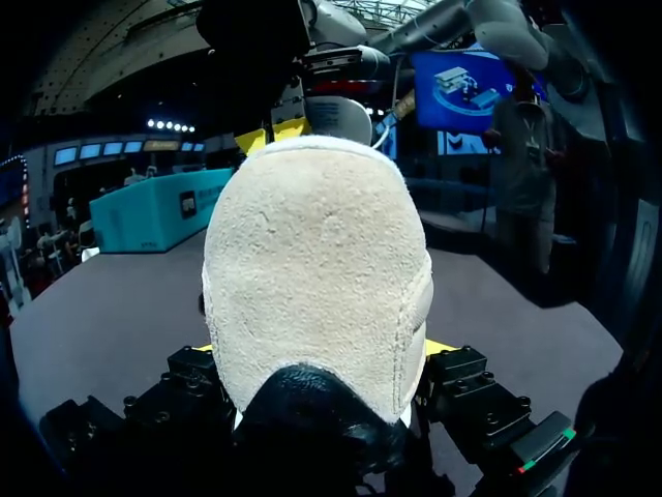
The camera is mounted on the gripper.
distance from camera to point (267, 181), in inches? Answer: Estimated at 2.0 inches.
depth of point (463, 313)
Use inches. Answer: The camera is 6.6 inches from point (463, 313).
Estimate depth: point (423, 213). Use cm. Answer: 55.3 centimeters, roughly.
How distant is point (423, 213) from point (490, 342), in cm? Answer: Roughly 47.8 centimeters.
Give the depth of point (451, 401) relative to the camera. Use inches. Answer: Roughly 1.9 inches from the viewpoint.
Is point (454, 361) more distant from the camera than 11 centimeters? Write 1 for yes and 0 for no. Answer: 0
